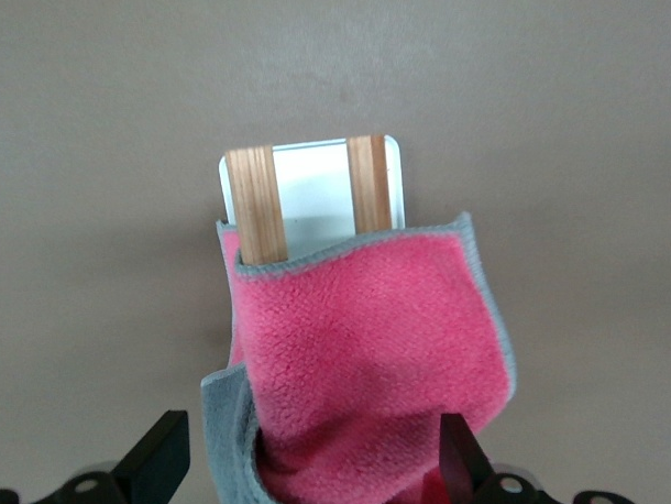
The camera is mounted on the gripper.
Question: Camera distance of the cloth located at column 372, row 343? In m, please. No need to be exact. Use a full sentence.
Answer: In camera coordinates, the cloth located at column 372, row 343 has a depth of 0.15 metres.

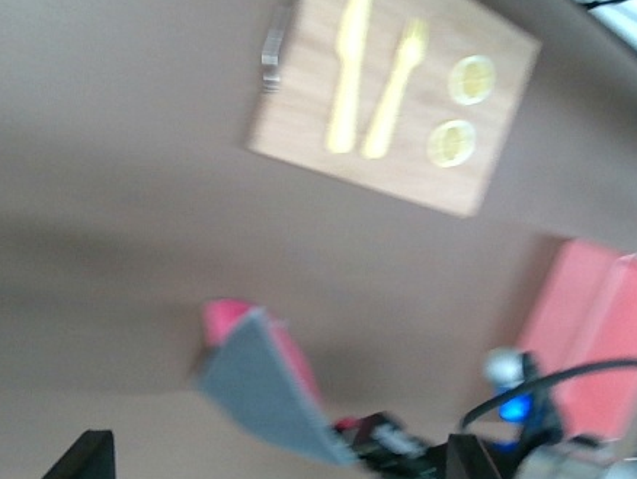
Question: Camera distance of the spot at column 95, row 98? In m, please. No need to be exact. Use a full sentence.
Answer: In camera coordinates, the spot at column 95, row 98 has a depth of 0.49 metres.

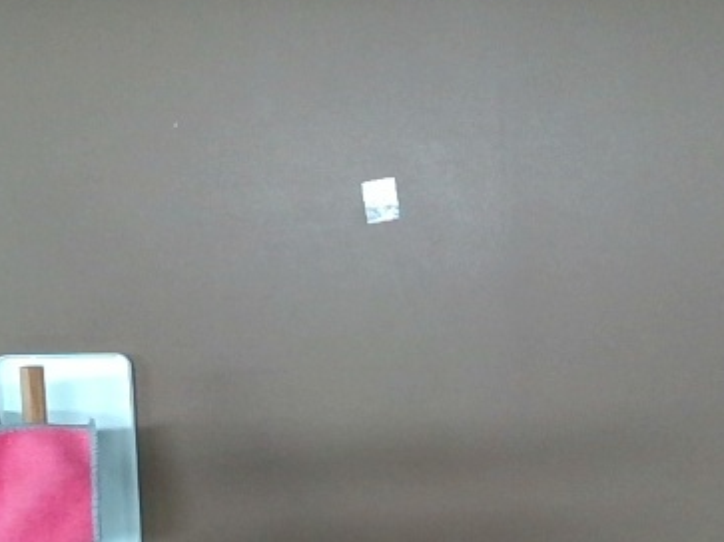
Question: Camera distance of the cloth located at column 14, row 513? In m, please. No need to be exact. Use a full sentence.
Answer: In camera coordinates, the cloth located at column 14, row 513 has a depth of 0.46 metres.

